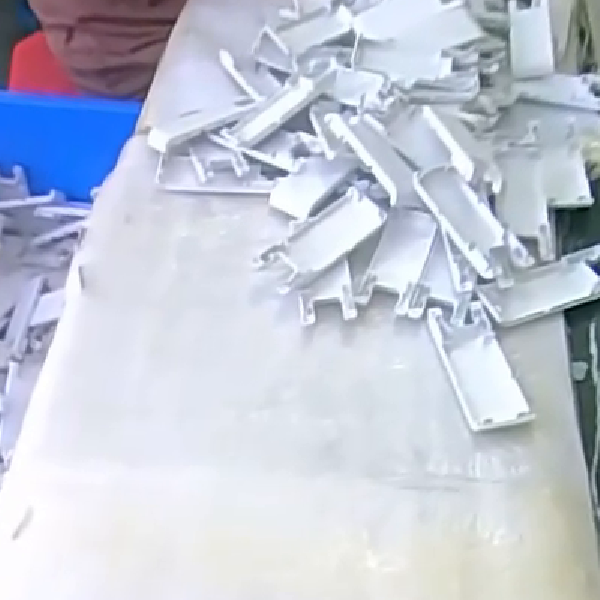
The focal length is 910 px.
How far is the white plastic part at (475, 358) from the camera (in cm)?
61.4
